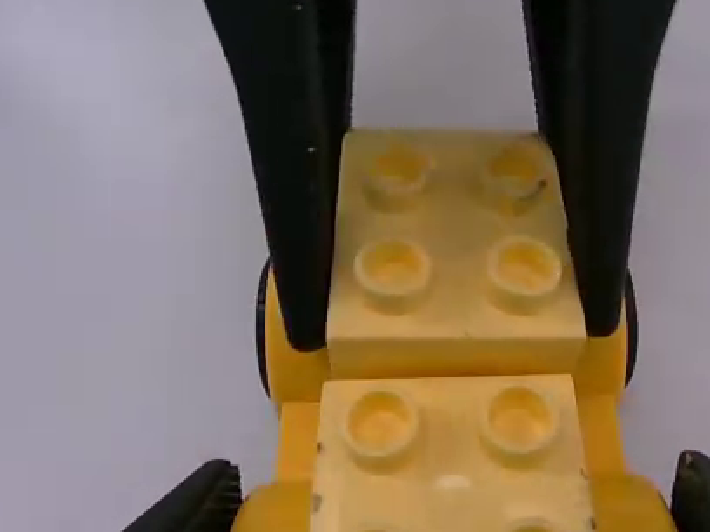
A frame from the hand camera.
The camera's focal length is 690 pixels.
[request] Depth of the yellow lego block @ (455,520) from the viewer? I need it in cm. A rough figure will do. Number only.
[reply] 7
